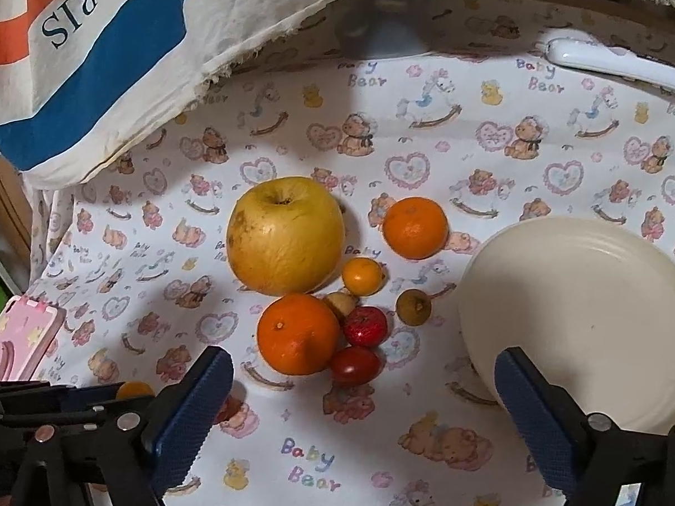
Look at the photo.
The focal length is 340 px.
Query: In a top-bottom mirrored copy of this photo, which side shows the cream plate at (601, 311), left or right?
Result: right
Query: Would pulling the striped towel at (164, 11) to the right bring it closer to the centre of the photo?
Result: yes
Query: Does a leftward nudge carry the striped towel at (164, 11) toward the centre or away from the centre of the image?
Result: away from the centre
